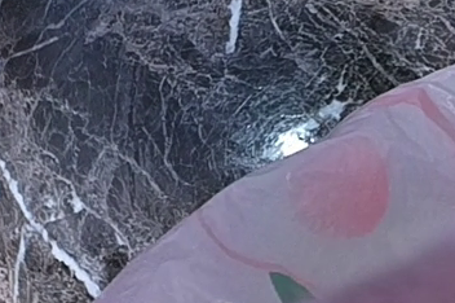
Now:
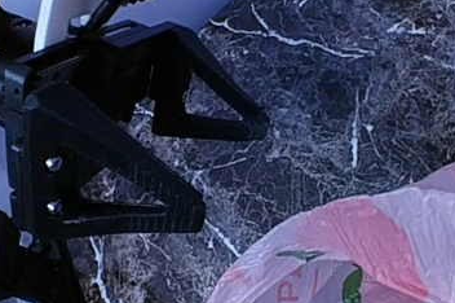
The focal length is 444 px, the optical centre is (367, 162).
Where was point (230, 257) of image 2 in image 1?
[17, 217]
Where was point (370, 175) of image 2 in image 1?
[258, 70]
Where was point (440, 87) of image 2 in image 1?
out of view
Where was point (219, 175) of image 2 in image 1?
[17, 68]
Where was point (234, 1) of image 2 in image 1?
out of view
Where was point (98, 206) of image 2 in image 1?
moved
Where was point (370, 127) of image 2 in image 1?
out of view
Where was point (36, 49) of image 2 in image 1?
out of view
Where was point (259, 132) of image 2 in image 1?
moved
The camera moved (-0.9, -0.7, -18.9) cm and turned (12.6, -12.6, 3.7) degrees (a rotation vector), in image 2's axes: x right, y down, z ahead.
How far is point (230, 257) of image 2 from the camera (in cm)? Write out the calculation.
In image 1: (17, 217)
Lens distortion: too large to triangulate
Depth: about 38.9 cm
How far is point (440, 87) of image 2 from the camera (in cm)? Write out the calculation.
In image 1: out of view, so can't triangulate
Depth: about 40.5 cm
